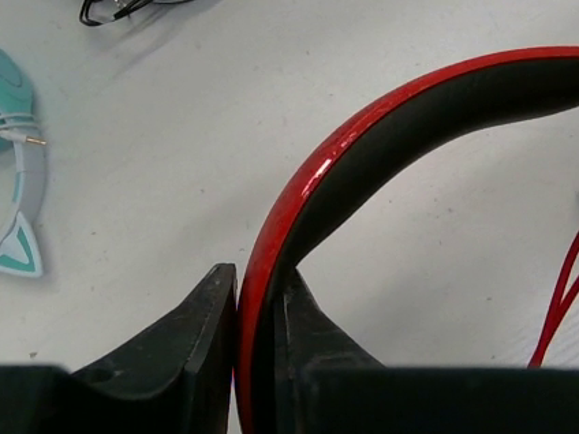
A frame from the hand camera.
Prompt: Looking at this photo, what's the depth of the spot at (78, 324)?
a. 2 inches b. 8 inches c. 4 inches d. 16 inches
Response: d. 16 inches

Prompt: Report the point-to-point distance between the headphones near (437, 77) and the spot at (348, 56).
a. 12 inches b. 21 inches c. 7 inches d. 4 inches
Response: a. 12 inches

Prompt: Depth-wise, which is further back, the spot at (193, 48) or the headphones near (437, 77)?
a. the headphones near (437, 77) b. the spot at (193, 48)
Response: b. the spot at (193, 48)

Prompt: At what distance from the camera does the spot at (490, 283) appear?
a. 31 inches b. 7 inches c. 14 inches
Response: c. 14 inches

